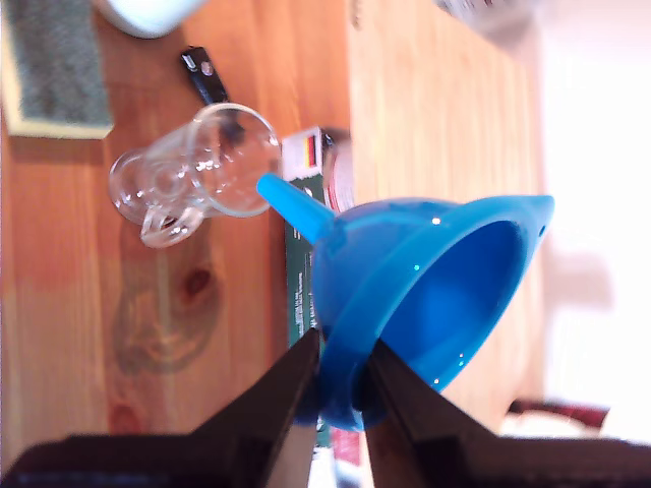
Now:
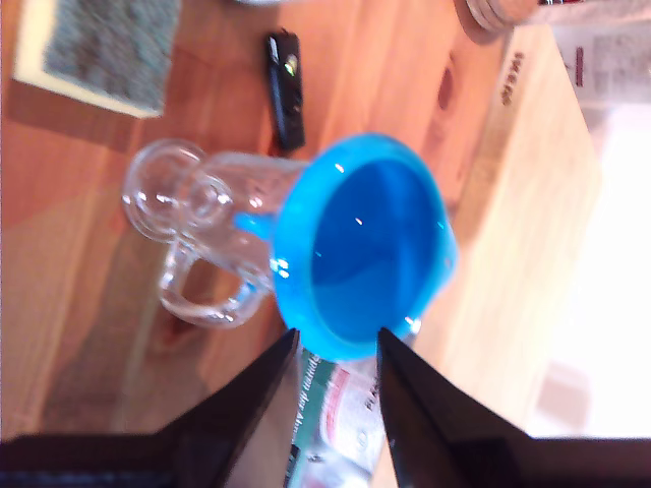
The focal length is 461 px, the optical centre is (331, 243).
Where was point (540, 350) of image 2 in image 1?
hidden
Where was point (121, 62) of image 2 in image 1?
[71, 100]
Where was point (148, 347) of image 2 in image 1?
[170, 307]
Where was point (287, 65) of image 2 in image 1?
[203, 70]
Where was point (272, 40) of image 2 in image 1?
[185, 56]
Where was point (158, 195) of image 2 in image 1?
[137, 192]
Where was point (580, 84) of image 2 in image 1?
[491, 2]
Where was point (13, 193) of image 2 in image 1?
[34, 211]
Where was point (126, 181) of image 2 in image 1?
[110, 186]
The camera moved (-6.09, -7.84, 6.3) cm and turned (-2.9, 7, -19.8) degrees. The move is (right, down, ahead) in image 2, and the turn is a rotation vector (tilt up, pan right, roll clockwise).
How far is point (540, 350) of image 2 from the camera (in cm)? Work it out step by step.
Same point in image 1: hidden, so can't triangulate
Depth by eye ≈ 41.9 cm
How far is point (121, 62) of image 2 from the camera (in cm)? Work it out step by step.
Same point in image 1: (71, 100)
Lens distortion: small
Corrected for the turn = (71, 100) rotated by (2.9, -7, 19.8) degrees = (62, -36)
Shift in y = -36 - 62 = -98 px
Pixels from centre = -36 - 243 = -279 px
Depth = (focal length * move down - pixels from centre * move ahead) / shift = (461 * (-7.84) - (-279) * 6.3) / (-98) = (-3614.24 - (-1757.7)) / (-98) = -1856.54 / (-98) = 18.9 cm
